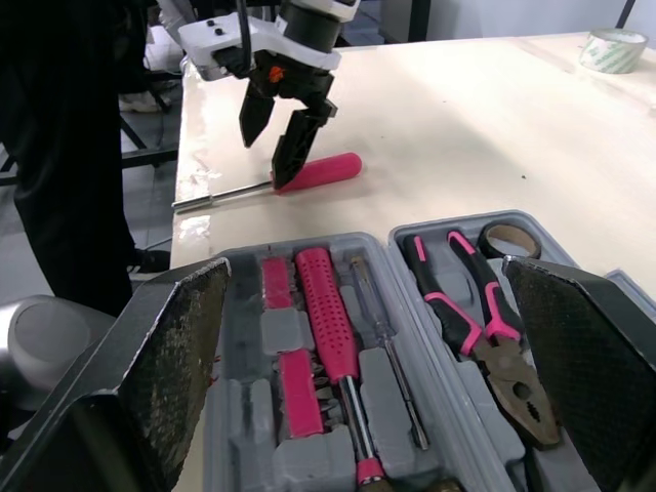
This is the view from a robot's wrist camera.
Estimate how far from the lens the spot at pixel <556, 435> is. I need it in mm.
189 mm.

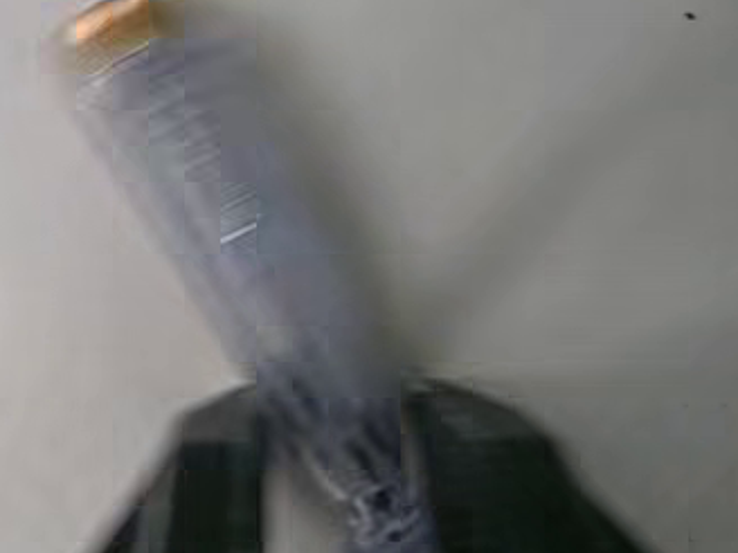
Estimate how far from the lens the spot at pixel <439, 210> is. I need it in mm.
95 mm.

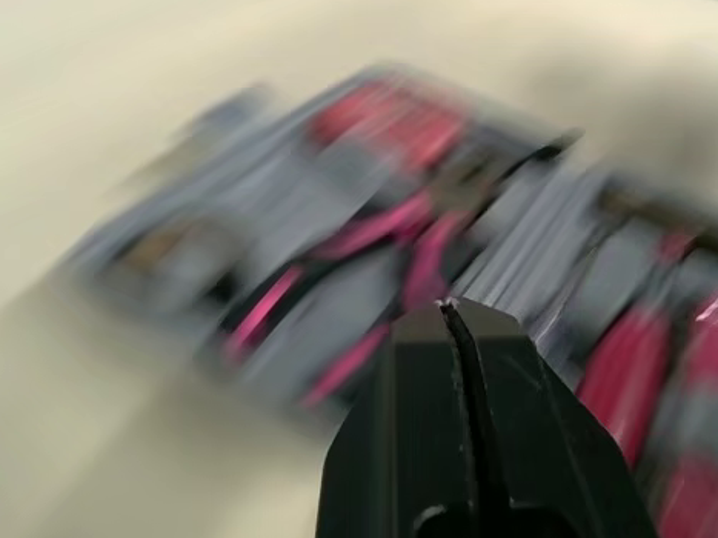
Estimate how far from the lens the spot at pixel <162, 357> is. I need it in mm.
188 mm.

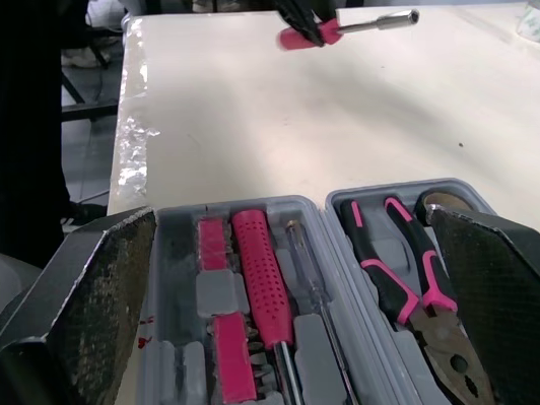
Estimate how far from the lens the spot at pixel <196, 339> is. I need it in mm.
214 mm.

